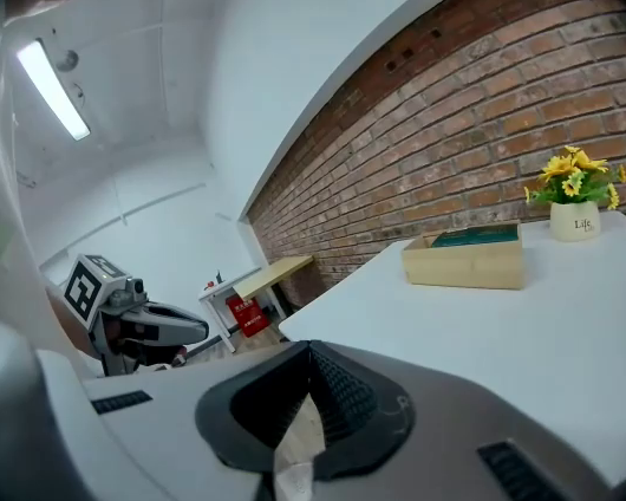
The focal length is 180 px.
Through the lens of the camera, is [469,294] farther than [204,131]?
No

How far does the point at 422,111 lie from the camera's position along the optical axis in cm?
45.3

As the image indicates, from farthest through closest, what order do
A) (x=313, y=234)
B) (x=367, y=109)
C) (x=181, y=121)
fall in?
(x=181, y=121) > (x=313, y=234) > (x=367, y=109)

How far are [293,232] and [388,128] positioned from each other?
1077mm

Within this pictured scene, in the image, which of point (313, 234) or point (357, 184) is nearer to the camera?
point (357, 184)

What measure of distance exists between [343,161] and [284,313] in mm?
1903

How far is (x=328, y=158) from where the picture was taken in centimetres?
87.1

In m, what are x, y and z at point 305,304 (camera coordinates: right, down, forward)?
(-0.087, 0.610, 1.971)

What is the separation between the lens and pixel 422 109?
0.45 meters

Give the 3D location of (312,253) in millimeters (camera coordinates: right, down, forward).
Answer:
(-5, 22, 1382)

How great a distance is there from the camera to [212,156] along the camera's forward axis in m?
2.26

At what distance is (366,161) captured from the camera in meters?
0.71

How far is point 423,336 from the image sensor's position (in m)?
0.22

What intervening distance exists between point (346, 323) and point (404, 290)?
14.7cm

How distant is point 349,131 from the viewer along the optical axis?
70.7 cm

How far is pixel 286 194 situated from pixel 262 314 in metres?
1.54

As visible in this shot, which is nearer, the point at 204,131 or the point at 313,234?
the point at 313,234

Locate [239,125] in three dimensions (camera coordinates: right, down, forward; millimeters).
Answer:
(-582, -1001, 1215)

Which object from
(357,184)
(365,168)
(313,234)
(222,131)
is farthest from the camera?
(222,131)

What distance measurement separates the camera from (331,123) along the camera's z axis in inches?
29.77

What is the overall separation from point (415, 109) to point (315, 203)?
0.74m

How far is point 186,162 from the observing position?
218.3cm

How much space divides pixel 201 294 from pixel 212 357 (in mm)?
839
